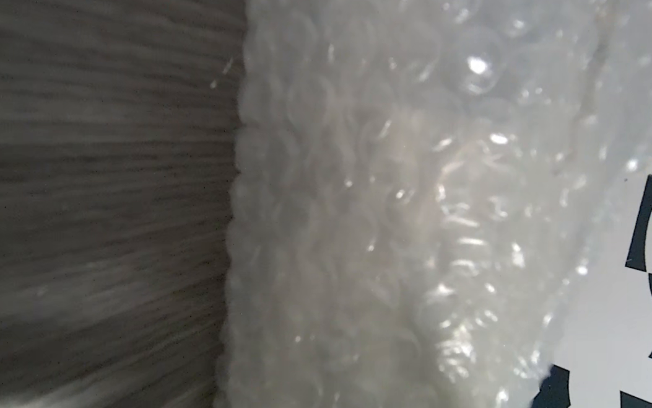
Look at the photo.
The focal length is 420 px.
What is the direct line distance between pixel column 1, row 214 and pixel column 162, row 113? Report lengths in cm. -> 3.1
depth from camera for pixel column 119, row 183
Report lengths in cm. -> 7.9
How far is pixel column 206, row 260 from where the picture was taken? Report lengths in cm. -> 10.2
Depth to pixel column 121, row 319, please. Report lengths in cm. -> 8.6
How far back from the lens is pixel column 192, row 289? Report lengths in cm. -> 10.0
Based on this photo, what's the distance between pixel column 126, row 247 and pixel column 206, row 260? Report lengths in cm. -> 2.2
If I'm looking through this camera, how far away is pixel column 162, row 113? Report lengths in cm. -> 8.3
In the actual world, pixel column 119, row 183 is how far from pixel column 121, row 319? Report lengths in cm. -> 2.7
